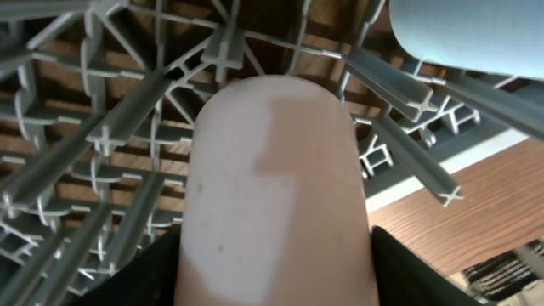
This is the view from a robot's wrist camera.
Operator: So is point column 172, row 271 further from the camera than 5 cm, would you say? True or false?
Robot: true
